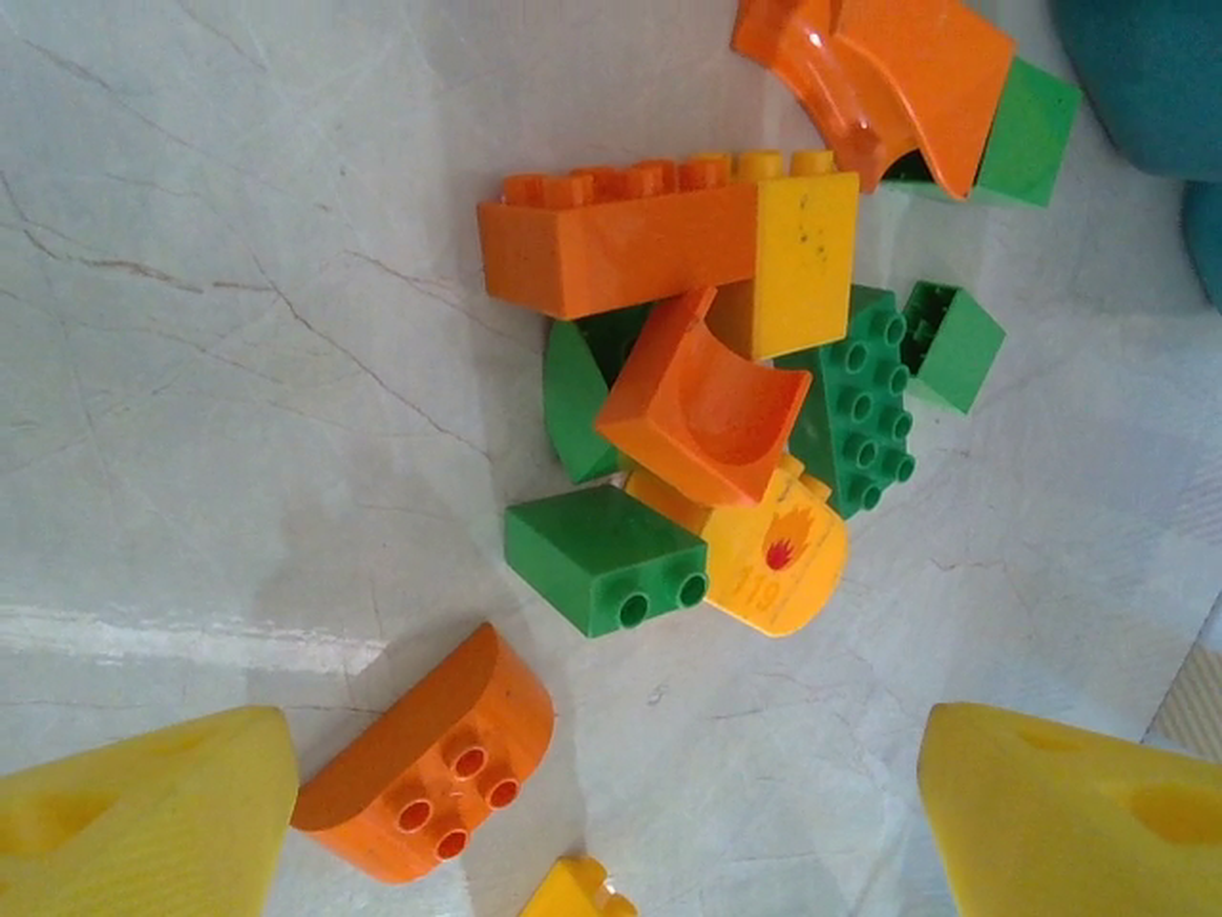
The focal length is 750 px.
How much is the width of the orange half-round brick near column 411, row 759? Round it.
approx. 0.04 meters
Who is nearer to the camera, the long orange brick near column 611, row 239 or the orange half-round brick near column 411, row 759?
the long orange brick
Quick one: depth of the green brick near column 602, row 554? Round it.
approx. 0.16 meters
